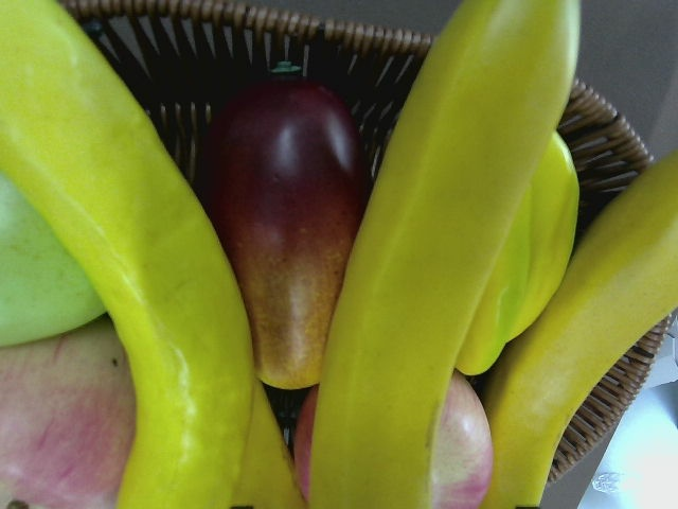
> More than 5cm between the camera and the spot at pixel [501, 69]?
Yep.
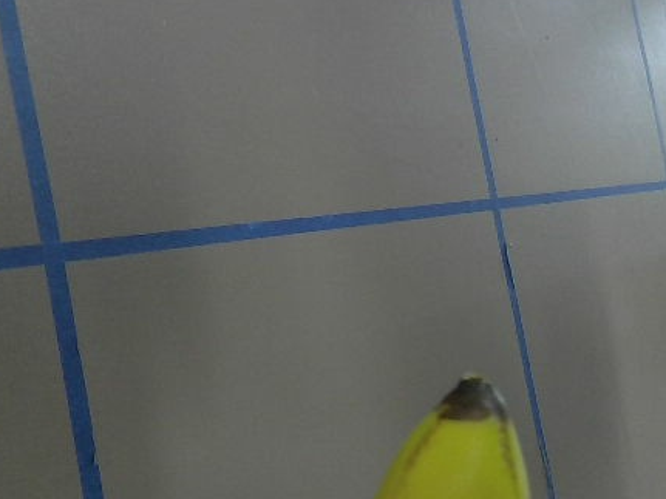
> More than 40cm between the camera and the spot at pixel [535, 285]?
Yep.
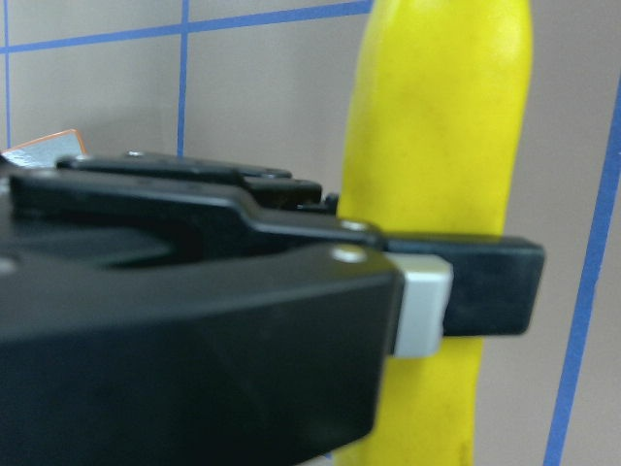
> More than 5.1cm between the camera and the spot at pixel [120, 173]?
Yep.
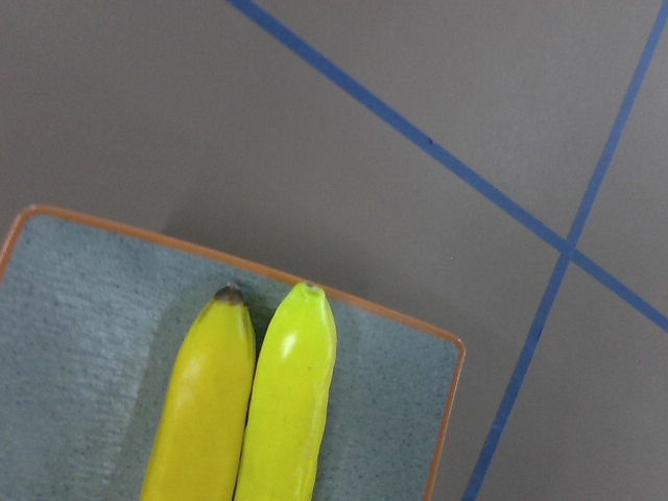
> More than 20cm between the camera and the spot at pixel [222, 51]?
Yep.
